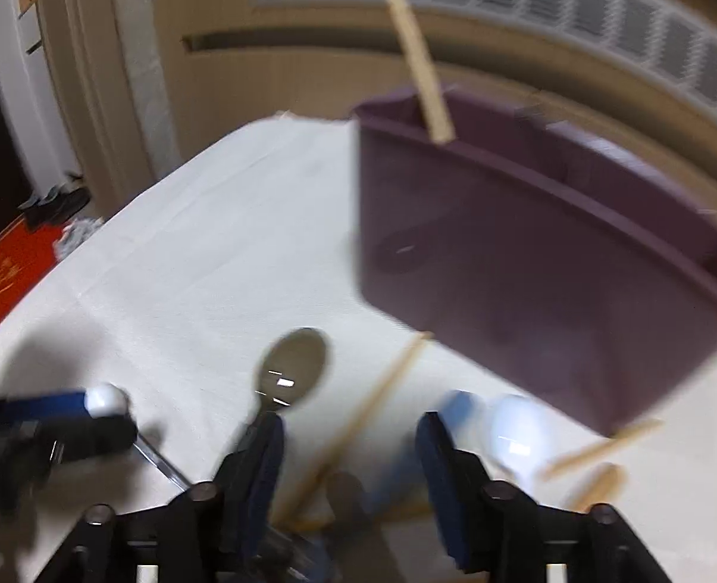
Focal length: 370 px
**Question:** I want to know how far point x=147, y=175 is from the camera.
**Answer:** From the viewpoint of this photo, point x=147, y=175 is 48.9 centimetres away.

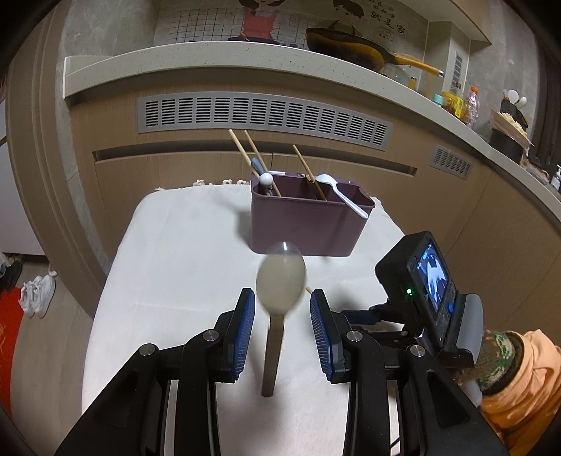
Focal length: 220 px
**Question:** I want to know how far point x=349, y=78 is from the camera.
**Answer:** From the viewpoint of this photo, point x=349, y=78 is 34.0 centimetres away.

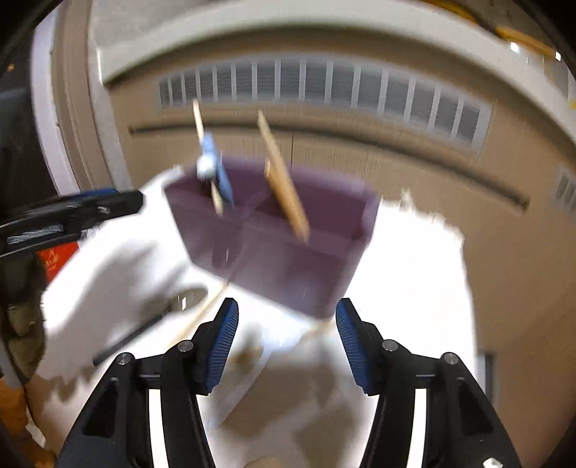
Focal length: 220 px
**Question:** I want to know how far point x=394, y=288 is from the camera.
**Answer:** From the viewpoint of this photo, point x=394, y=288 is 22.4 centimetres away.

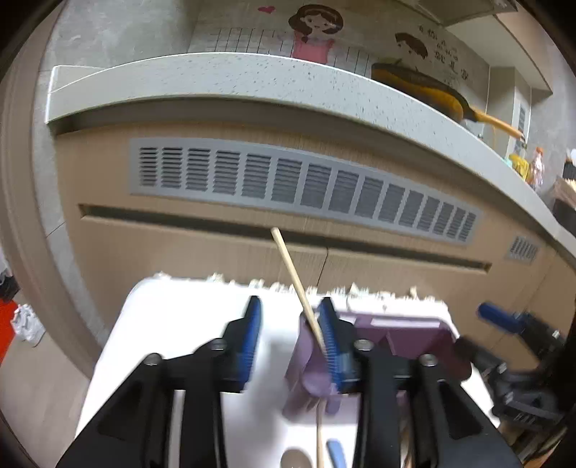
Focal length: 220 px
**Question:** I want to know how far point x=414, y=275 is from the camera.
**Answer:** From the viewpoint of this photo, point x=414, y=275 is 35.9 centimetres away.

